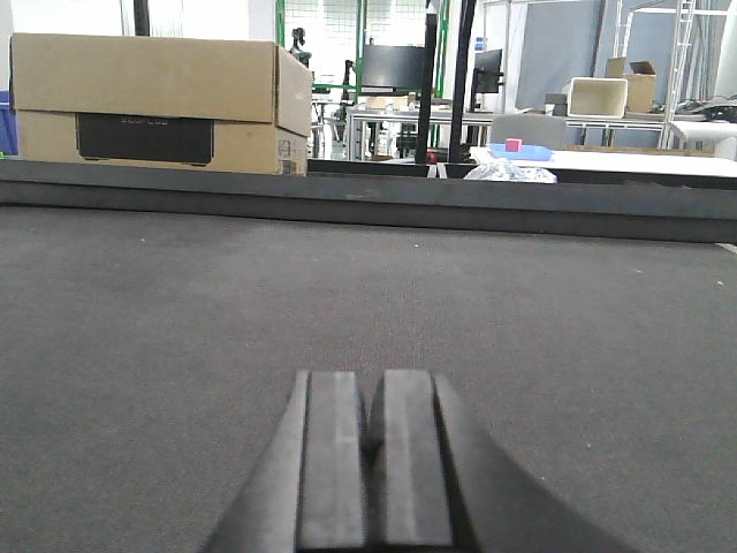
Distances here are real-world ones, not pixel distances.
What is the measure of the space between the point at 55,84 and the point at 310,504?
1.075 metres

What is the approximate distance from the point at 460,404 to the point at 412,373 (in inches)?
0.45

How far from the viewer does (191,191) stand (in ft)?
3.173

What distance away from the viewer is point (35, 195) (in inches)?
39.34

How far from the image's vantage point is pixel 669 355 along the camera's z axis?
0.526m

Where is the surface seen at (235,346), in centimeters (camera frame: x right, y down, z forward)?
(-12.1, 8.1, 52.2)

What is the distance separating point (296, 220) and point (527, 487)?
900 mm

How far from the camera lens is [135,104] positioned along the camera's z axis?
958 millimetres

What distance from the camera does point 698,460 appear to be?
1.249 feet

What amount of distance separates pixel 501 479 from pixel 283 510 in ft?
0.102

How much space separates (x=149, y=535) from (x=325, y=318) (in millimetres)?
301

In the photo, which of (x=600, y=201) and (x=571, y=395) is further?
(x=600, y=201)

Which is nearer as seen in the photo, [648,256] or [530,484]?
[530,484]

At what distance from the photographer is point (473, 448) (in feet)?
0.296

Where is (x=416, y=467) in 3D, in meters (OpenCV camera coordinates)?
(0.007, 0.032, 0.088)

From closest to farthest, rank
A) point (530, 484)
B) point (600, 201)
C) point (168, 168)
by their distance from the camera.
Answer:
point (530, 484), point (600, 201), point (168, 168)

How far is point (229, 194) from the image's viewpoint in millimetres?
963

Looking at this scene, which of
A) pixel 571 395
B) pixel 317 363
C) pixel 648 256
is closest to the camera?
pixel 571 395

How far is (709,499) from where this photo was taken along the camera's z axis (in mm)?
345

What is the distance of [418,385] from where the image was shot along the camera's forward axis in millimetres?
108

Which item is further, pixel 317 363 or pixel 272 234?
pixel 272 234

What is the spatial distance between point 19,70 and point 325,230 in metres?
0.592

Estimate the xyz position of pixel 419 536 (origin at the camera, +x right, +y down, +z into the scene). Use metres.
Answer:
(0.007, 0.037, 0.075)
